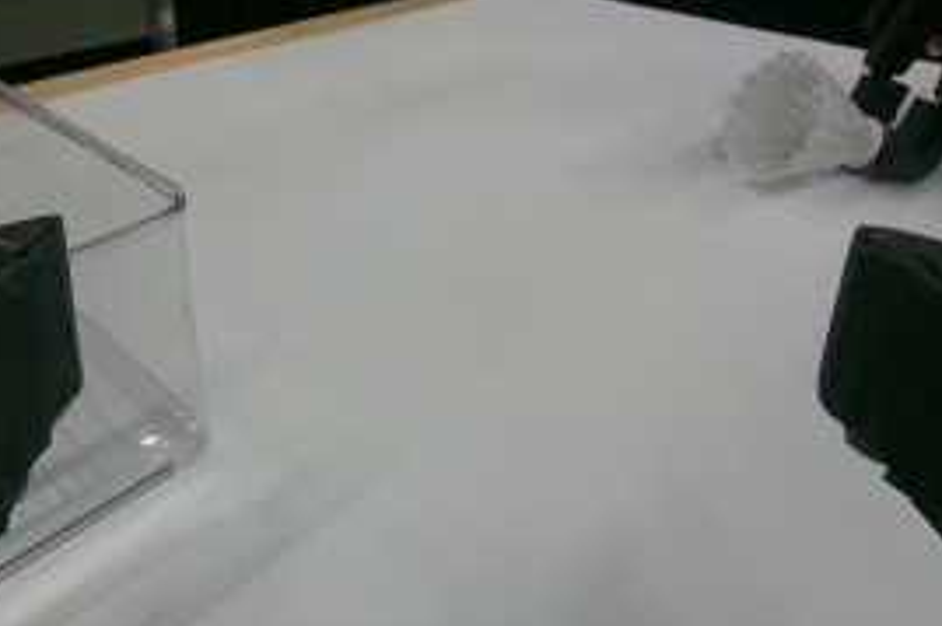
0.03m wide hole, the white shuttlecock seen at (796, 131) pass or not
no
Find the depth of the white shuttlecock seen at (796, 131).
approximately 0.365m
